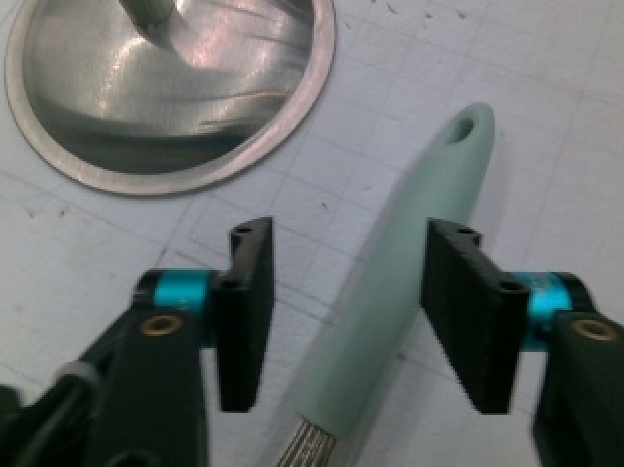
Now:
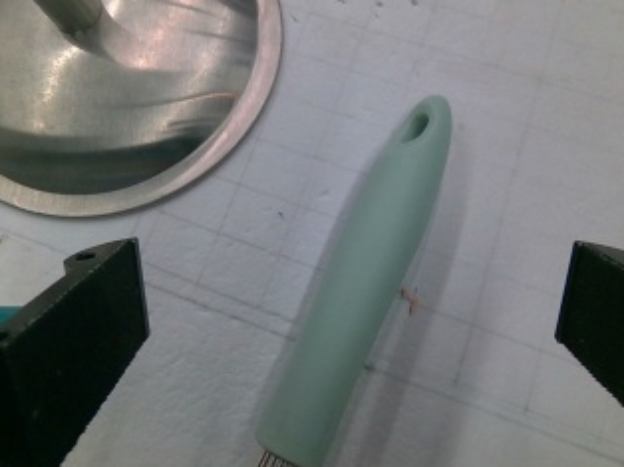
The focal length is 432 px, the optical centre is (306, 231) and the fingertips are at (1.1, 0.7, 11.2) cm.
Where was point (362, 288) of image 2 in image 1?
[400, 278]
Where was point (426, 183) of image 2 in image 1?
[468, 184]
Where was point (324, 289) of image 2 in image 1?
[363, 277]
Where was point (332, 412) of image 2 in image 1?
[365, 392]
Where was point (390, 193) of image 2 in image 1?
[432, 191]
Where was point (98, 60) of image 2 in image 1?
[165, 53]
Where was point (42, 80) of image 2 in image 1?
[114, 68]
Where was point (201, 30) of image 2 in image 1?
[260, 32]
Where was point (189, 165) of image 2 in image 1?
[240, 154]
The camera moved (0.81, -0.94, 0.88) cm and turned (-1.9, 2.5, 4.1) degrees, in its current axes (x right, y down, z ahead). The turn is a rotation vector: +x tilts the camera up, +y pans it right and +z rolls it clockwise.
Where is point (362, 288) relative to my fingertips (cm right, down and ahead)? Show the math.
In image 1: (400, 278)
Lens distortion: small
With the camera's turn undone = (400, 278) rotated by (1.9, -2.5, -4.1) degrees = (383, 257)
Shift in y = 257 - 288 = -31 px
Pixels from centre = 257 - 231 = 26 px
Depth = (focal length * move down - pixels from centre * move ahead) / shift = (432 * (-0.94) - 26 * 0.88) / (-31) = (-406.08 - 22.88) / (-31) = -428.96 / (-31) = 13.8 cm
Right of the camera = (x - centre x) * depth / focal length = (362 - 306) * 13.8 / 432 = 1.8 cm
Down from the camera = (y - centre y) * depth / focal length = (288 - 231) * 13.8 / 432 = 1.8 cm
From the fingertips = (right, down, depth) - fingertips = (1.8, 1.8, 13.8) - (1.1, 0.7, 11.2) = (0.7, 1.1, 2.6) cm
Between the fingers? no
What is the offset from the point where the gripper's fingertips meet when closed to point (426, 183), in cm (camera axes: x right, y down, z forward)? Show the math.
In image 1: (468, 184)
Lens distortion: small
With the camera's turn undone = (468, 184) rotated by (1.9, -2.5, -4.1) degrees = (443, 160)
Shift in y = 160 - 183 = -23 px
Pixels from centre = 160 - 231 = -71 px
Depth = (focal length * move down - pixels from centre * move ahead) / shift = (432 * (-0.94) - (-71) * 0.88) / (-23) = (-406.08 - (-62.48)) / (-23) = -343.6 / (-23) = 14.9 cm
Right of the camera = (x - centre x) * depth / focal length = (426 - 306) * 14.9 / 432 = 4.1 cm
Down from the camera = (y - centre y) * depth / focal length = (183 - 231) * 14.9 / 432 = -1.7 cm
From the fingertips = (right, down, depth) - fingertips = (4.1, -1.7, 14.9) - (1.1, 0.7, 11.2) = (3.0, -2.4, 3.7) cm
Between the fingers? no
